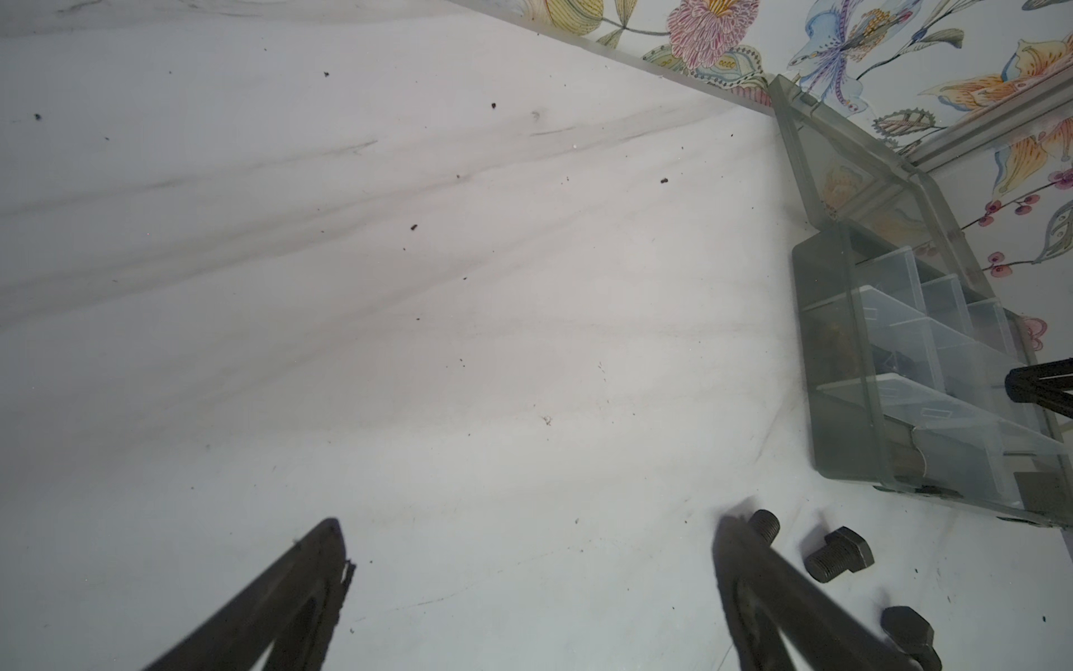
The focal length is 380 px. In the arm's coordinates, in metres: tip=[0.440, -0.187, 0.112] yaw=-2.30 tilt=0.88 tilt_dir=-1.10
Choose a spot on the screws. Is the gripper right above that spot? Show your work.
Screws: pixel (839, 552)
Spot straight below the gripper: (450, 505)
Gap right in the image ≈ 0.258 m
Gap up in the image ≈ -0.036 m
Image right, in the arm's axes = (cos(yaw), sin(yaw)) = (cos(-2.30), sin(-2.30)) = (-0.666, -0.746)
Image up, in the arm's axes = (-sin(yaw), cos(yaw)) = (0.746, -0.666)
Move = gap right × image right + gap up × image up = 0.258 × (-0.666, -0.746) + (-0.036) × (0.746, -0.666) = (-0.199, -0.168) m
Target = tip + move = (0.440, -0.187) + (-0.199, -0.168) = (0.241, -0.355) m
Length of the move = √((-0.199)² + (-0.168)²) = 0.260 m
Lined up (within 0.02 m)? 0.260 ≥ 0.02, so no
